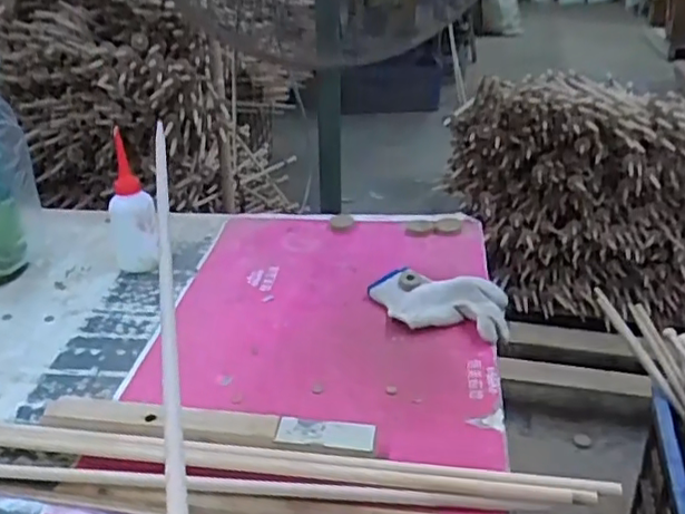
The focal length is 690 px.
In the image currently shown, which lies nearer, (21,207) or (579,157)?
(21,207)

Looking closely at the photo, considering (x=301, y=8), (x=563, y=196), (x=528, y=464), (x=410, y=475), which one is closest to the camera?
(x=410, y=475)

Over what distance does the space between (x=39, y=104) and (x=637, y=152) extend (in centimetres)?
125.1

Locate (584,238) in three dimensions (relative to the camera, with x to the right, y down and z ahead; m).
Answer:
(0.557, -0.044, 1.648)

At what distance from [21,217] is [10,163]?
3.79 inches

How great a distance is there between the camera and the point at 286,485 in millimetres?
532

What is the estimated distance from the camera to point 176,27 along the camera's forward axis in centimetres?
144.8

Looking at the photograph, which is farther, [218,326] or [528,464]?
[528,464]

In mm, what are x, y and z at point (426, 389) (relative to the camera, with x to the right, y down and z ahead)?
(75, 121, 640)

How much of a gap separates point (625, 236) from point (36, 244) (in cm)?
127.5

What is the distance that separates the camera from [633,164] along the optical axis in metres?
1.51

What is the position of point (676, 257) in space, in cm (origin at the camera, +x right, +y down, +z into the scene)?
(74.6, -0.1, 161.2)

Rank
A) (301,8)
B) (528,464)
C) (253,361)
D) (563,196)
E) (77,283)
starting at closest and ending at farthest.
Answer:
(253,361), (77,283), (528,464), (563,196), (301,8)

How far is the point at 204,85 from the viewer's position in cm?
154.9

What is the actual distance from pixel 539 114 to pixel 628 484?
76.0 centimetres

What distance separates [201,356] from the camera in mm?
682

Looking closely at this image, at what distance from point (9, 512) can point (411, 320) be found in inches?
16.00

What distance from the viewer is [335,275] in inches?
32.62

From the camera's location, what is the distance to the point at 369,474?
0.54 metres

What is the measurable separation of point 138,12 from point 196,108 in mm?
257

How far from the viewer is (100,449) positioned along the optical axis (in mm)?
568

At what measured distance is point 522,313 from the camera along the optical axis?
1691 millimetres

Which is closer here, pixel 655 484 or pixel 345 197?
pixel 655 484
